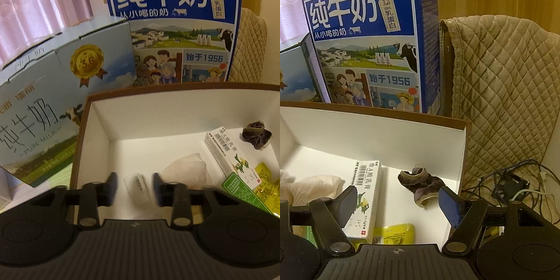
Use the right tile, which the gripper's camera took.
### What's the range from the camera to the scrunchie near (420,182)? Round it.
26 centimetres

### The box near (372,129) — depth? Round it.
27 centimetres

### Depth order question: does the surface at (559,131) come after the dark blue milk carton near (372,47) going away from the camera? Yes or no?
yes

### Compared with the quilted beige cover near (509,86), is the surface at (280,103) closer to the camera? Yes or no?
yes

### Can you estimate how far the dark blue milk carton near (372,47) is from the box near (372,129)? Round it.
13 centimetres

